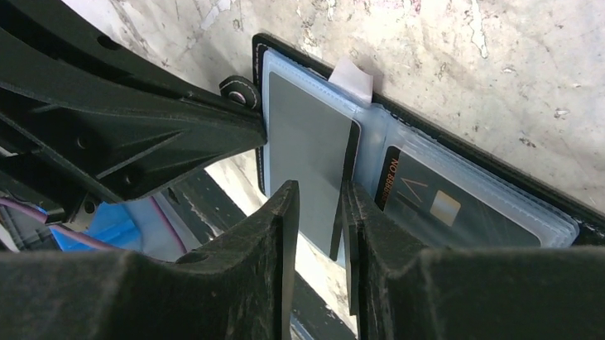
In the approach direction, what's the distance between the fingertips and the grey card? 0.9in
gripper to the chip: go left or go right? right
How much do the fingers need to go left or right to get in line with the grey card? left by 0.3in
